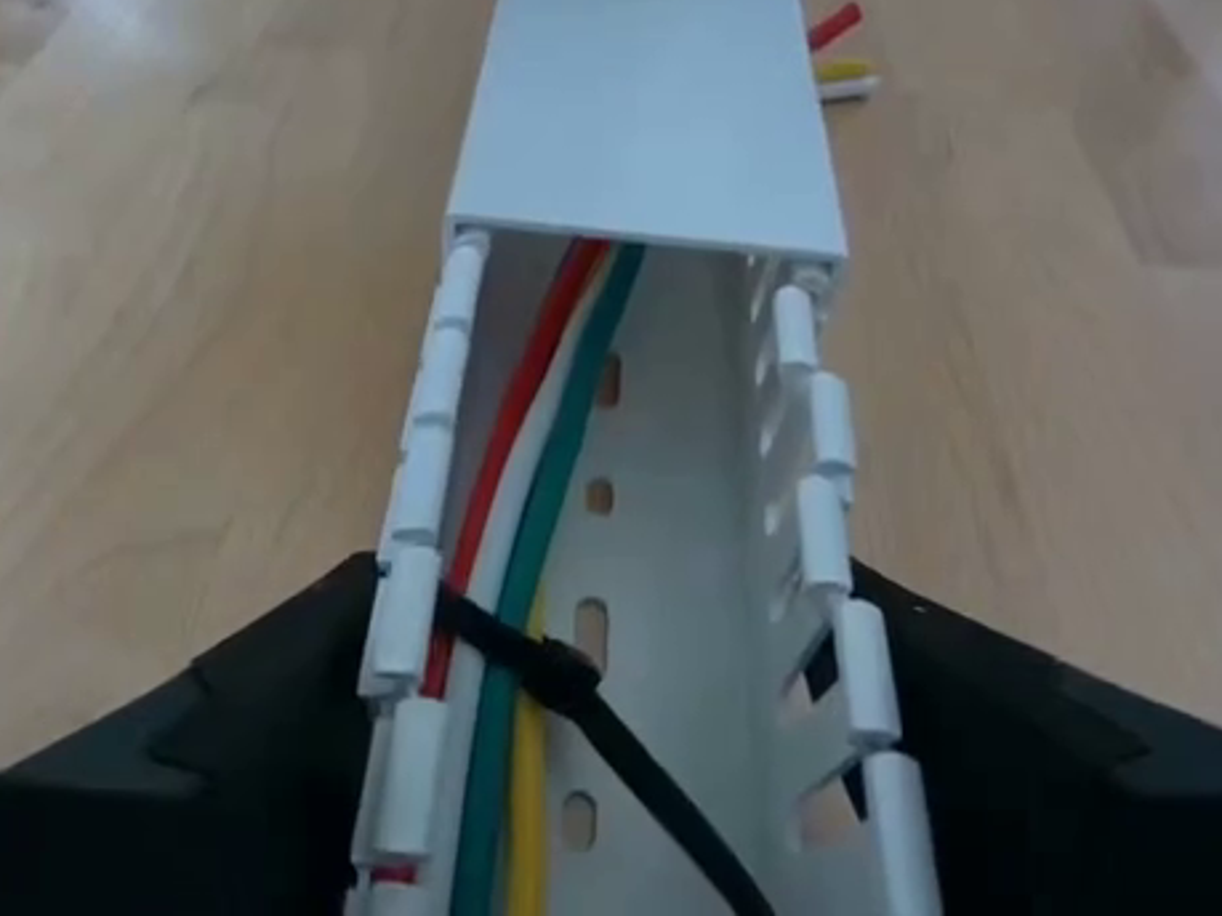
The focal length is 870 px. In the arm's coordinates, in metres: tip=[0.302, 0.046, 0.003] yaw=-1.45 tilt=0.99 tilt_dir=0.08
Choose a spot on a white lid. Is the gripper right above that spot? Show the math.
White lid: at (653, 91)
Going straight down, the gripper lands at: (600, 609)
Error right in the image ≈ 0.007 m
Error up in the image ≈ 0.065 m
Image right, in the arm's axes = (cos(yaw), sin(yaw)) = (cos(-1.45), sin(-1.45)) = (0.121, -0.993)
Image up, in the arm's axes = (-sin(yaw), cos(yaw)) = (0.993, 0.121)
Move = error right × image right + error up × image up = 0.007 × (0.121, -0.993) + 0.065 × (0.993, 0.121) = (0.065, 0.001) m
Target = tip + move = (0.302, 0.046) + (0.065, 0.001) = (0.367, 0.047) m
Distance to move = √(0.065² + 0.001²) = 0.065 m
Lined up (within 0.02 m)? 0.065 ≥ 0.02, so no
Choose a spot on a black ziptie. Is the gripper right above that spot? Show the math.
Black ziptie: at (533, 675)
Going straight down, the gripper lands at: (600, 609)
Error right in the image ≈ -0.009 m
Error up in the image ≈ -0.012 m
Image right, in the arm's axes = (cos(yaw), sin(yaw)) = (cos(-1.45), sin(-1.45)) = (0.121, -0.993)
Image up, in the arm's axes = (-sin(yaw), cos(yaw)) = (0.993, 0.121)
Move = error right × image right + error up × image up = -0.009 × (0.121, -0.993) + (-0.012) × (0.993, 0.121) = (-0.013, 0.007) m
Target = tip + move = (0.302, 0.046) + (-0.013, 0.007) = (0.289, 0.053) m
Distance to move = √((-0.013)² + 0.007²) = 0.015 m
Lined up (within 0.02 m)? 0.015 < 0.02, so yes
